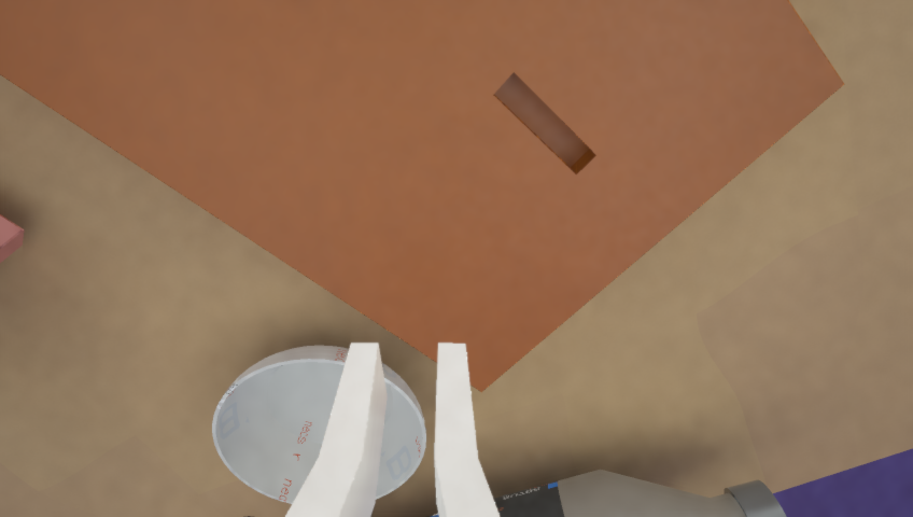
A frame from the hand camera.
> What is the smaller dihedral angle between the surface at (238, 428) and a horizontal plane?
approx. 59°
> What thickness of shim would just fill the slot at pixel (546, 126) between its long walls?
approx. 0.008 m
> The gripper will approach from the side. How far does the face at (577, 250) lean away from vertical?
approx. 90°
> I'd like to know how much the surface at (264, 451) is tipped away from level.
approx. 54°
